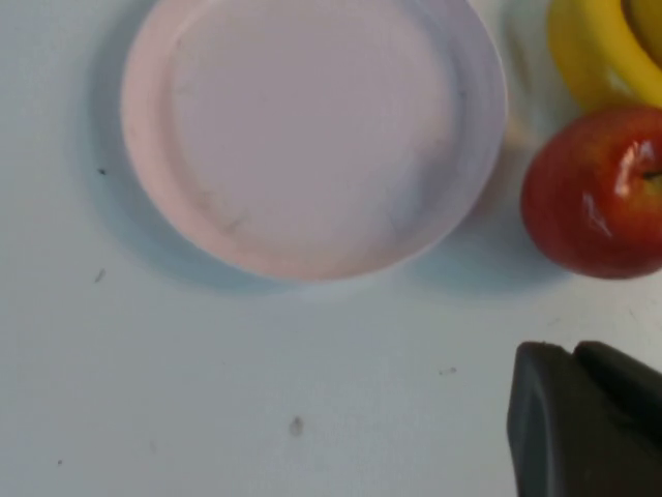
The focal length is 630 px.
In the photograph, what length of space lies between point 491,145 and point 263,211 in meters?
0.121

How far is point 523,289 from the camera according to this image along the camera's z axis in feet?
1.046

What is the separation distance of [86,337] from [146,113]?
111 millimetres

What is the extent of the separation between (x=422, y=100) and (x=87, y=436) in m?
0.233

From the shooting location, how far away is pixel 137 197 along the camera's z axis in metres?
0.311

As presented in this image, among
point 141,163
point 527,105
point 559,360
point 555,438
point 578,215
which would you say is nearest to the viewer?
point 555,438

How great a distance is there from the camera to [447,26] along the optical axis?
13.34 inches

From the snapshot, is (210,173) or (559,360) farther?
(210,173)

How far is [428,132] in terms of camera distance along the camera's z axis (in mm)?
329

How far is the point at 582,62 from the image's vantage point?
318 mm

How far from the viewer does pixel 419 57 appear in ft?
1.106

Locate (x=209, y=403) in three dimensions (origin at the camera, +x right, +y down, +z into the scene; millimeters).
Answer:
(-55, 66, 293)

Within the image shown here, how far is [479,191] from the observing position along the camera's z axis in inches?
12.48

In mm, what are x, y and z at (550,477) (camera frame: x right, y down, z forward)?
(25, 24, 72)

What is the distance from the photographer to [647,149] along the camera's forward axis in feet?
0.837

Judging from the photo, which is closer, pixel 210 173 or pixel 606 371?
pixel 606 371

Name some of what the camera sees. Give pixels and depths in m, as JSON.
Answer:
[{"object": "apple", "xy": [594, 198], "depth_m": 0.256}, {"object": "pink plate", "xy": [311, 136], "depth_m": 0.322}]

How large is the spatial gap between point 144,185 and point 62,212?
0.045 metres
